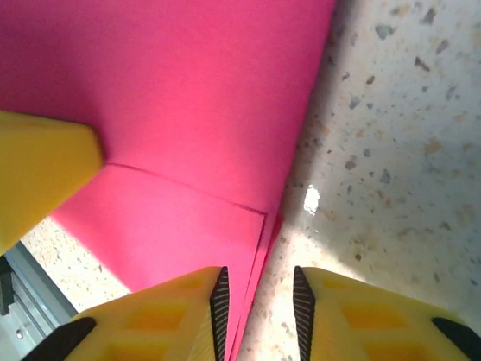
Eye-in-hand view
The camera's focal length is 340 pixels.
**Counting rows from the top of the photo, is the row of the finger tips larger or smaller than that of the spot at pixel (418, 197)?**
larger

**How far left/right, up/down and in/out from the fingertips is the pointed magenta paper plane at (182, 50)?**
left by 2 centimeters; up by 6 centimeters; forward by 4 centimeters

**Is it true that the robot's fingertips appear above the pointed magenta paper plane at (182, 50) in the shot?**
no

